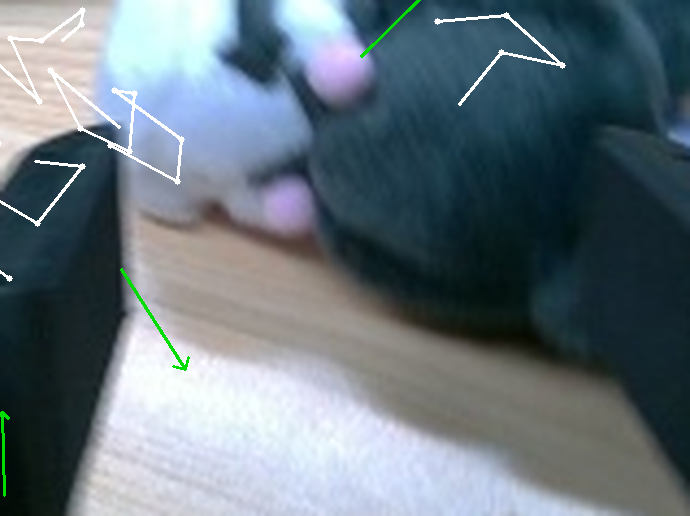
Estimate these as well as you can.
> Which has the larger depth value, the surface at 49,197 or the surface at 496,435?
surface at 496,435
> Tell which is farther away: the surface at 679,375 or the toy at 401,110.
toy at 401,110
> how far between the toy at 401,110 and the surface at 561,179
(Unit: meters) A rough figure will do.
0.03
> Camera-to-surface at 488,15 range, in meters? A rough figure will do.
0.15
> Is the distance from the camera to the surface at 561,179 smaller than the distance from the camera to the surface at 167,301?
Yes.
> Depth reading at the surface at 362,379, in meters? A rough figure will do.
0.17
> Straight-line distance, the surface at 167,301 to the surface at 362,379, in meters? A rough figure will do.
0.04
